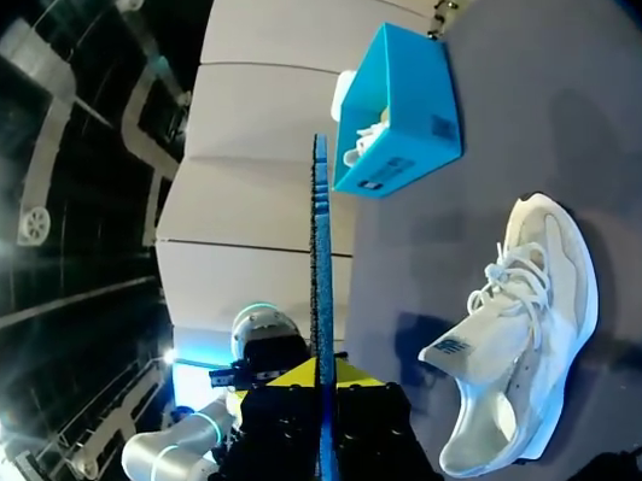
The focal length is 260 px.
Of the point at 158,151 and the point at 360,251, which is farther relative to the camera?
the point at 158,151

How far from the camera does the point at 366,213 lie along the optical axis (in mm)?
826

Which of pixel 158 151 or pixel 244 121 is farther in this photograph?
pixel 158 151

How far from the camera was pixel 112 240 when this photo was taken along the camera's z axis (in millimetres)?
3267

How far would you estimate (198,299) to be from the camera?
169.3 cm

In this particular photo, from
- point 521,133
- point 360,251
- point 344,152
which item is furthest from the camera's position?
point 360,251

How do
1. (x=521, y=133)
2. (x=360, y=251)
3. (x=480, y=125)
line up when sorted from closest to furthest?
(x=521, y=133)
(x=480, y=125)
(x=360, y=251)

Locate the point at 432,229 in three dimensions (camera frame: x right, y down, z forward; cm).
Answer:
(20.8, -2.4, 44.4)

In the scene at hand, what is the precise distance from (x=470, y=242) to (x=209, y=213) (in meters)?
1.616

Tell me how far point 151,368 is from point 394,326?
6.020 m

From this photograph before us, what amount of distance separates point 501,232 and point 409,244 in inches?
10.17

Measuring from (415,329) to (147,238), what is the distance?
5237mm

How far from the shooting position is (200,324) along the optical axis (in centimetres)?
180.3

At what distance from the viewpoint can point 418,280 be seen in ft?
1.558

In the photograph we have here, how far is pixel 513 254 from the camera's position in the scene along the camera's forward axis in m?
0.175

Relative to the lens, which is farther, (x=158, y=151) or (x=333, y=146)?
(x=158, y=151)

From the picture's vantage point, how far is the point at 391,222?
627mm

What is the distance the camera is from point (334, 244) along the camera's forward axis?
170.7cm

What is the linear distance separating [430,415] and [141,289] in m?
5.346

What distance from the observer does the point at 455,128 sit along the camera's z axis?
0.364 m

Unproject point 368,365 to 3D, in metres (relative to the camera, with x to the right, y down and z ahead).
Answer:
(0.136, 0.354, 0.649)

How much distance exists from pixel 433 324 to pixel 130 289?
16.808 feet

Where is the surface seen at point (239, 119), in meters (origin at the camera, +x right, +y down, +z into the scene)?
(-0.624, -0.943, 1.737)
